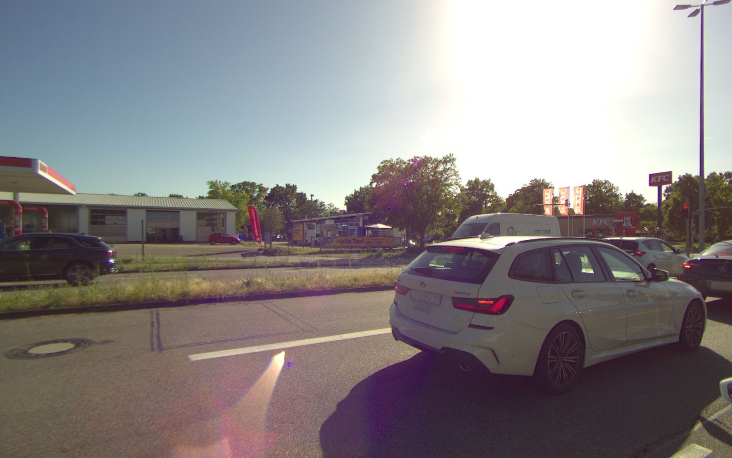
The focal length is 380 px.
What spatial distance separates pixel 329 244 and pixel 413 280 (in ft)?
100

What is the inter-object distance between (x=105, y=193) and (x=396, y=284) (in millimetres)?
62448

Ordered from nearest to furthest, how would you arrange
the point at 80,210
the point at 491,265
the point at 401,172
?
the point at 491,265
the point at 401,172
the point at 80,210

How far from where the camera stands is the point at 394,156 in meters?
33.9

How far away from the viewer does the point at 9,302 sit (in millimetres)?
6606

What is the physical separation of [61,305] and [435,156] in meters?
30.2

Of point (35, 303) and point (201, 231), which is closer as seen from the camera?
point (35, 303)

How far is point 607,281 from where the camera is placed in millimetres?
4125

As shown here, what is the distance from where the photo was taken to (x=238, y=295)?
832cm

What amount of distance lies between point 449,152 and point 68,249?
89.8 ft

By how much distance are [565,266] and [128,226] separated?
182ft

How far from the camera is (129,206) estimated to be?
49014 mm

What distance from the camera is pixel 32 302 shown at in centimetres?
672

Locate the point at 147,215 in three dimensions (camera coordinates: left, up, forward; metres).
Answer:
(28.60, 1.65, 50.26)

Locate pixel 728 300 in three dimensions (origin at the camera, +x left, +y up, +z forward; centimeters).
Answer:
(-823, -156, 853)

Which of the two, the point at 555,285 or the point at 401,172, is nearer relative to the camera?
the point at 555,285

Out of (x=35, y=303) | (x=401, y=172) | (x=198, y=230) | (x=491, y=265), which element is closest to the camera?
(x=491, y=265)

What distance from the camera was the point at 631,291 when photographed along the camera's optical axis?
4244 millimetres

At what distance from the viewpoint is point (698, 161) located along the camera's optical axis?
21.6 m

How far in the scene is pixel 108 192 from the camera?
5549cm

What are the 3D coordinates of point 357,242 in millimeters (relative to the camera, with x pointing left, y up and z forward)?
(827, -1196, 35481)

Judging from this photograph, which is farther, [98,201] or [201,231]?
[201,231]

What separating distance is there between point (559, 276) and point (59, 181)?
41072mm
